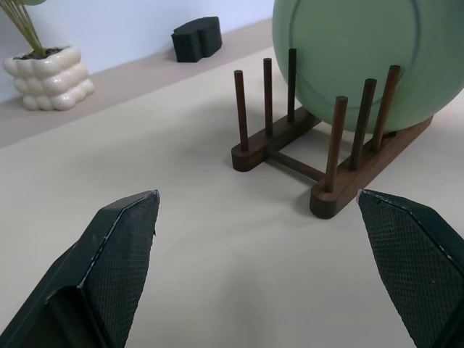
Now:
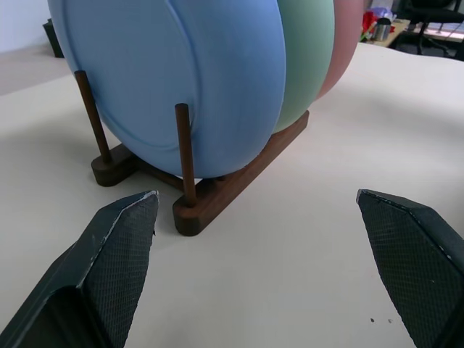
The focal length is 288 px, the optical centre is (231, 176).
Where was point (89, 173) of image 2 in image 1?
[225, 159]
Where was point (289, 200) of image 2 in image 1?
[424, 193]
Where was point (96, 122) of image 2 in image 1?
[240, 113]
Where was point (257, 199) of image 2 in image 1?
[389, 189]
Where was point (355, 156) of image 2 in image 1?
out of view
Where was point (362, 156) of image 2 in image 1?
out of view
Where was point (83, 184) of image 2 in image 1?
[221, 168]
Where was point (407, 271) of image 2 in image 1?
on the gripper
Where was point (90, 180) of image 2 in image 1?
[227, 165]
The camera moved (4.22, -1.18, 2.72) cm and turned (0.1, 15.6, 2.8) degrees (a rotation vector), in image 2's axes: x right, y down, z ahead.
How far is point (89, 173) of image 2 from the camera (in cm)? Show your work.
Same point in image 1: (225, 159)
Lens distortion: small
Corrected for the turn = (225, 159) rotated by (-0.1, -15.6, -2.8) degrees = (143, 161)
Shift in x = 143 - 89 = 54 px
Pixels from centre = 143 - 231 = -88 px
Depth = (focal length * move right - pixels from centre * move ahead) / shift = (288 * 4.22 - (-88) * 2.72) / 54 = (1215.36 - (-239.36)) / 54 = 1454.72 / 54 = 26.9 cm
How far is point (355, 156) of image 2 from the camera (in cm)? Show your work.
Same point in image 1: out of view, so can't triangulate
Estimated depth: about 28.9 cm
